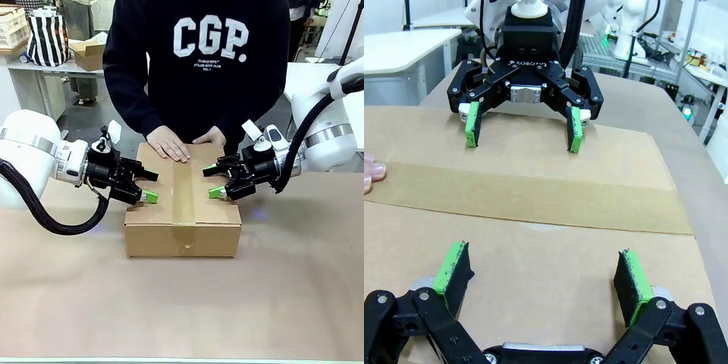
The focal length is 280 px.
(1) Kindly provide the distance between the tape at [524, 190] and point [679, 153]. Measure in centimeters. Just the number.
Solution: 38.6
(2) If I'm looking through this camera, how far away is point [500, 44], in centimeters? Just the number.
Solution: 26.1
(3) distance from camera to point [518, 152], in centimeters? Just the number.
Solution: 23.8
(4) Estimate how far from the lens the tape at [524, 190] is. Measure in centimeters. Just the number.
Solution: 20.4
